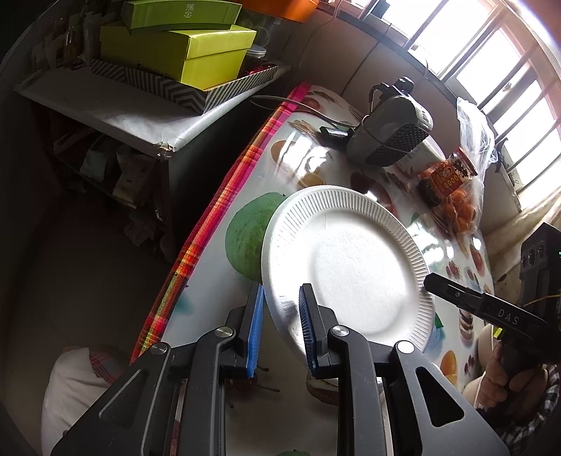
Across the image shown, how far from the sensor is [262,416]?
4.68 inches

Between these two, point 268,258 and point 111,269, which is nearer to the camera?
point 268,258

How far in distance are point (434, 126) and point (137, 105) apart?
71.3cm

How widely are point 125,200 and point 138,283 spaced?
0.390 metres

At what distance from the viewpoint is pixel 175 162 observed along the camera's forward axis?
267mm

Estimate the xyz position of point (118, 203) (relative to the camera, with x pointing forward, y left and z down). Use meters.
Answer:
(0.684, 0.646, -0.128)

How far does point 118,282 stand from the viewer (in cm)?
59.8

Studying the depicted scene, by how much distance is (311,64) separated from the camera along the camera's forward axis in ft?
1.438

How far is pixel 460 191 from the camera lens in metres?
0.354

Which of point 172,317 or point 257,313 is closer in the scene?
point 257,313

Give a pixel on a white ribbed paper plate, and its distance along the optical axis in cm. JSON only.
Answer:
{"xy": [351, 267], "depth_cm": 16.7}

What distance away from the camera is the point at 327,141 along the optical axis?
29.7 centimetres

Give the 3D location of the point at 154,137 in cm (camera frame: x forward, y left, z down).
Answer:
(19.4, 14.0, -11.0)

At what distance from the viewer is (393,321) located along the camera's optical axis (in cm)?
15.8

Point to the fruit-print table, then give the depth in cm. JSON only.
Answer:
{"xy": [217, 288], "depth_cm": 15.3}

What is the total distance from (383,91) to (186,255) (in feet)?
1.084

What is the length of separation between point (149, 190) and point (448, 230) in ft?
2.179

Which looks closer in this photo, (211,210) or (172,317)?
(172,317)

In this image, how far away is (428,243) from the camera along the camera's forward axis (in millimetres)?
297
